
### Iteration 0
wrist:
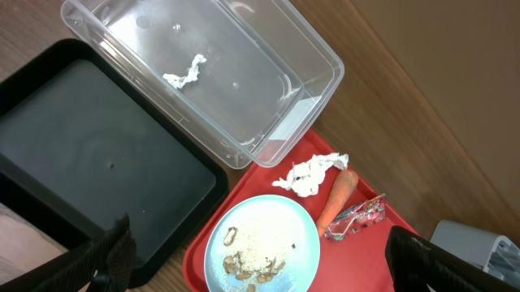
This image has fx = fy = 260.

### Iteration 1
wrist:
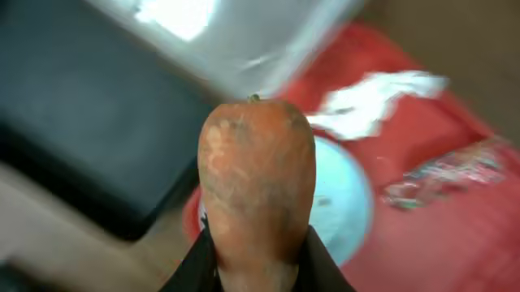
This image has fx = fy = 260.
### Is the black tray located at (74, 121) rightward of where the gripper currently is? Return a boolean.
False

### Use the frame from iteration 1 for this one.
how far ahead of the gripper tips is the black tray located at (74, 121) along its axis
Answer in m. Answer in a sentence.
The black tray located at (74, 121) is 0.20 meters ahead.

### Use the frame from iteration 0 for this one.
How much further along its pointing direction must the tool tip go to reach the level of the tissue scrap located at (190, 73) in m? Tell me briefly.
Approx. 0.32 meters.

